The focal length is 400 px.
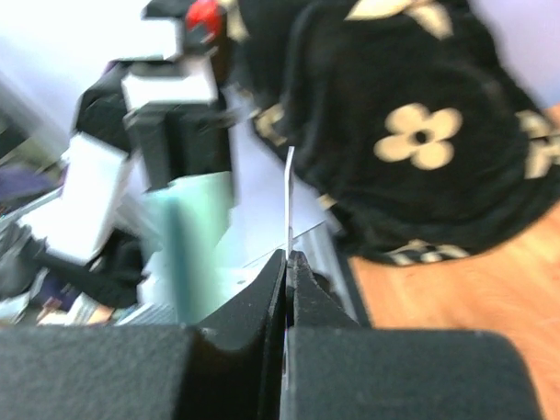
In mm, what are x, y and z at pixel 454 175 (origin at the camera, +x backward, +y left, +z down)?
(-548, -250, -49)

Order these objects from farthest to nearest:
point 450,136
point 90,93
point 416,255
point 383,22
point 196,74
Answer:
point 416,255
point 450,136
point 383,22
point 90,93
point 196,74

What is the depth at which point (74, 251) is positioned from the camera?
0.48m

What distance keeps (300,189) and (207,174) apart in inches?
21.61

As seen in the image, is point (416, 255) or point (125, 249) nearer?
point (125, 249)

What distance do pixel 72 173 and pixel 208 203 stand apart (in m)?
0.21

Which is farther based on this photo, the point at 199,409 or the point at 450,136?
the point at 450,136

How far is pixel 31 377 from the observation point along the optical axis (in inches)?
1.28

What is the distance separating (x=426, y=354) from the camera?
0.03 m

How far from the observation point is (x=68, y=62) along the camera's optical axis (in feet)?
2.15

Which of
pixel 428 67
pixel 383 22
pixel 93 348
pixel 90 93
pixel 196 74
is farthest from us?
pixel 428 67

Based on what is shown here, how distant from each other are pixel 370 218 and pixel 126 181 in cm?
36.9

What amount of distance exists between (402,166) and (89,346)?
55.7cm

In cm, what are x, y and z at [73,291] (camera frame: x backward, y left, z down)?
(-50.1, 25.2, 10.0)

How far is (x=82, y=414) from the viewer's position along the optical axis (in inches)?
1.20

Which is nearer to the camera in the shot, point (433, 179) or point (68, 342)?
point (68, 342)

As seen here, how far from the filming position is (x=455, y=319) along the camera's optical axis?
0.54 m

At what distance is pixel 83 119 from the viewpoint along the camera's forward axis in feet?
1.24

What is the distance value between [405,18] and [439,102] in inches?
4.51

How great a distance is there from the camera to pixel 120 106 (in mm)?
362

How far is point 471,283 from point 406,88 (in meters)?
0.30

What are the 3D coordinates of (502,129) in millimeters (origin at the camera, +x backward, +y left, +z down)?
(-545, -321, -116)

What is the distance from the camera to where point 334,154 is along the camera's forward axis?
23.07 inches
